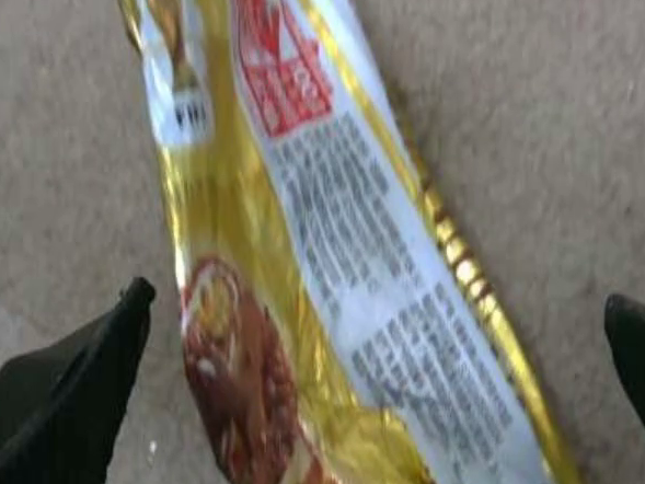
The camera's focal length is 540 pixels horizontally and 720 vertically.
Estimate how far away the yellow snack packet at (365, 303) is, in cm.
11.6
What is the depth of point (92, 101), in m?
0.159
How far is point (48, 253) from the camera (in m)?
0.152
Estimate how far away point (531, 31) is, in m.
0.136
